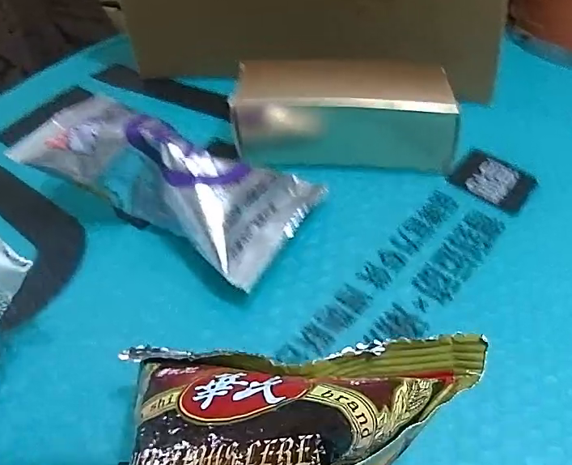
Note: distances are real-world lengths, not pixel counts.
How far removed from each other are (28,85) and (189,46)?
0.142 meters

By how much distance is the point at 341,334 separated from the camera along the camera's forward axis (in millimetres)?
167

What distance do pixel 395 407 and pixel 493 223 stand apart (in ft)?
0.450

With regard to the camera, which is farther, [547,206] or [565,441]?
[547,206]

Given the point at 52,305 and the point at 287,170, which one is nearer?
the point at 52,305

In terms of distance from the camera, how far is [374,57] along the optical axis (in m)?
0.277

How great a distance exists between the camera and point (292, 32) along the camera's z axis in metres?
0.278

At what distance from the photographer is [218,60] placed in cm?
30.6

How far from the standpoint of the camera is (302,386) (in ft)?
0.304

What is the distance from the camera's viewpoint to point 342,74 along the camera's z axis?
226mm

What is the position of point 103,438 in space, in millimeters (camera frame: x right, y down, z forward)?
(-59, 65, 142)

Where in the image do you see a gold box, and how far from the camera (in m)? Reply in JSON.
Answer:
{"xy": [345, 121], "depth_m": 0.216}

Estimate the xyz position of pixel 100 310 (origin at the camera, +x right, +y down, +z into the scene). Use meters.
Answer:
(-0.071, 0.029, 0.181)

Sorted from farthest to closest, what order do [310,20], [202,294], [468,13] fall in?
[310,20]
[468,13]
[202,294]

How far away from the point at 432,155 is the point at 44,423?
19.6cm

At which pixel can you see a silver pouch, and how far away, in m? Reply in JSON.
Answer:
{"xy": [180, 187], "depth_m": 0.181}

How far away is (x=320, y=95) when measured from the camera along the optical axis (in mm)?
213

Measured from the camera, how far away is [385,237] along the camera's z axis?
0.657 feet

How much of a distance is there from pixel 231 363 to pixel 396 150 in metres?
0.150
